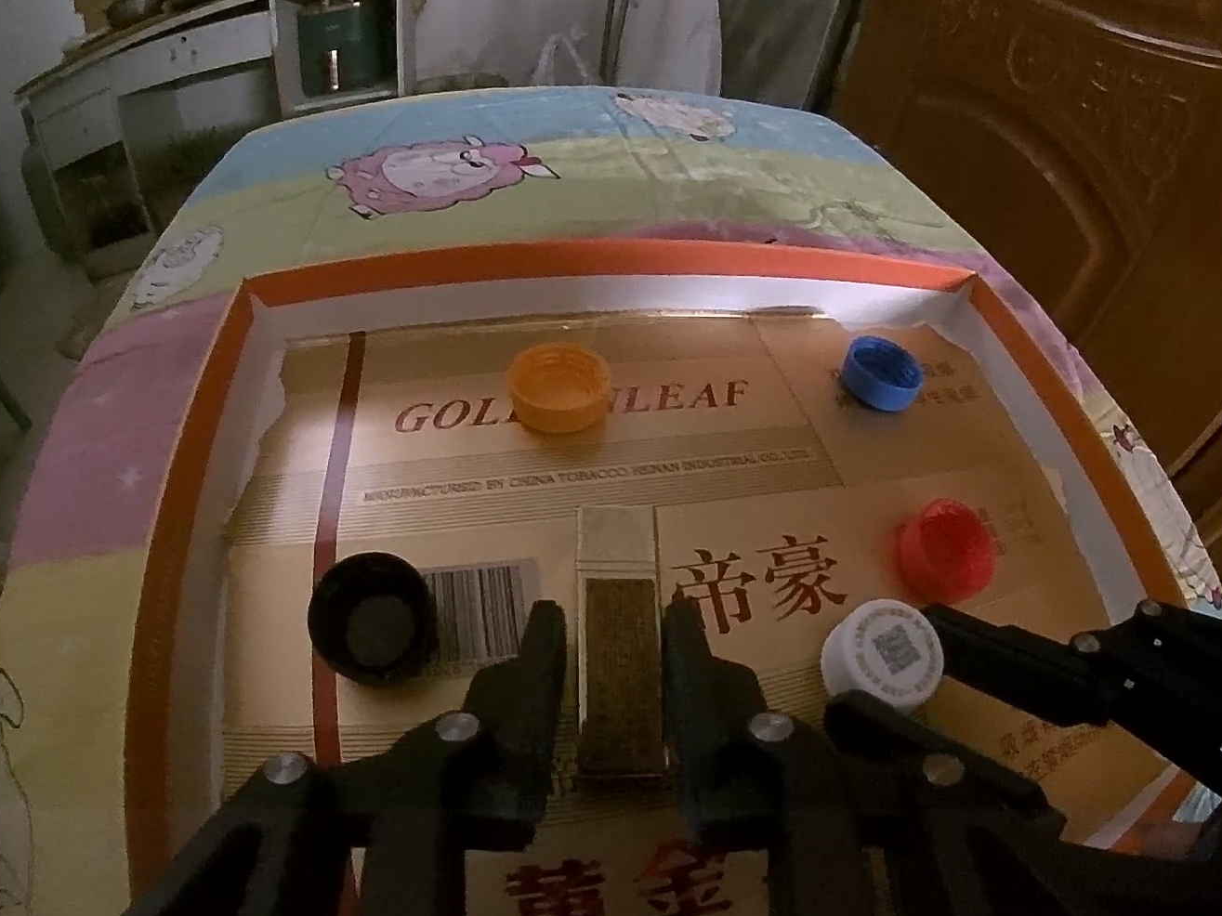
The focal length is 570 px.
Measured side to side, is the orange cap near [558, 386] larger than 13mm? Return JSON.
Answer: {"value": true}
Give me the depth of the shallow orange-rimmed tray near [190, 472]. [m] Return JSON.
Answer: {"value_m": 0.119}
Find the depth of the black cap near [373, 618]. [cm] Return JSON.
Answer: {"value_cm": 12.2}
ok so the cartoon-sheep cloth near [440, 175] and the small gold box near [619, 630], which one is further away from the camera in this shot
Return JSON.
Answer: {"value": "cartoon-sheep cloth"}
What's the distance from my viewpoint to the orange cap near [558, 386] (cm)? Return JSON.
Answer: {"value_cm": 16.7}
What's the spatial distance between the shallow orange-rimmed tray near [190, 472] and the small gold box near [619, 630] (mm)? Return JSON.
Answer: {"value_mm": 117}
